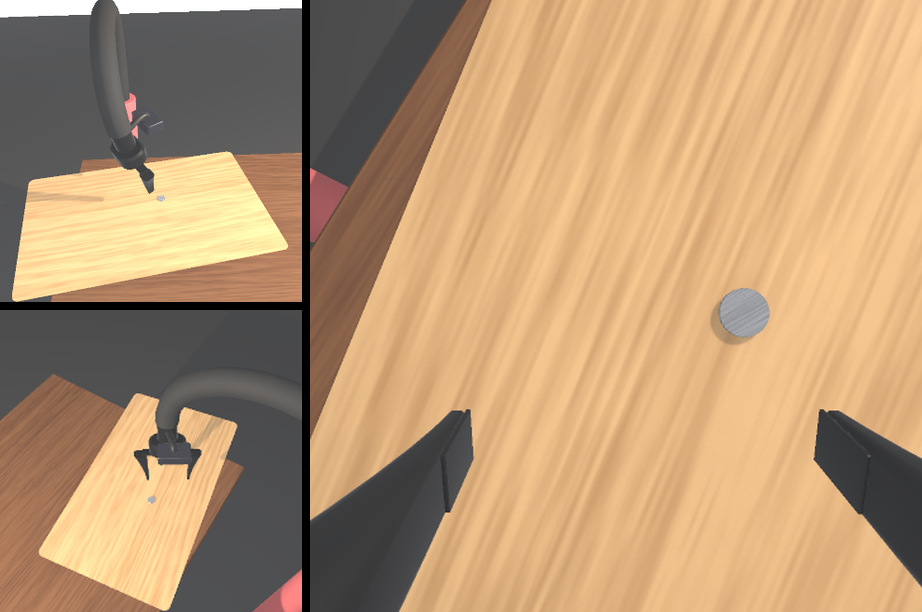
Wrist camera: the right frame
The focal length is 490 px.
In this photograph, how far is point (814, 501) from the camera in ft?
0.605

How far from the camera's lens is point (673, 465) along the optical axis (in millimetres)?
184

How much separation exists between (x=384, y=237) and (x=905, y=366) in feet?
0.658

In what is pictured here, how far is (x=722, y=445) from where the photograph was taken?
0.606 ft

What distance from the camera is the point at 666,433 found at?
0.605 feet

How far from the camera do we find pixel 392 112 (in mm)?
1023

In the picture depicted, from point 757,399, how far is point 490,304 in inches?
4.16

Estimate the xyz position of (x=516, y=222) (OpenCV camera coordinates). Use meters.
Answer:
(-0.038, -0.032, 0.186)

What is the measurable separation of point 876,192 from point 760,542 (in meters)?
0.135

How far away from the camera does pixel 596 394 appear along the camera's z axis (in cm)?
18.5

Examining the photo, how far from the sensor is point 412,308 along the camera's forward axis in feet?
0.605

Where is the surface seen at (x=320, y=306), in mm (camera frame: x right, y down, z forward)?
(-115, 0, 185)

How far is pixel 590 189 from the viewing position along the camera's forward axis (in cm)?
18.6

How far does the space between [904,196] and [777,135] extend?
2.01 inches

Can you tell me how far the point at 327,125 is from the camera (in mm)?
1021

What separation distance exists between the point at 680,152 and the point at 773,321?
0.072m

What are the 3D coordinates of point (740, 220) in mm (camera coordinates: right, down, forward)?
(46, -32, 187)
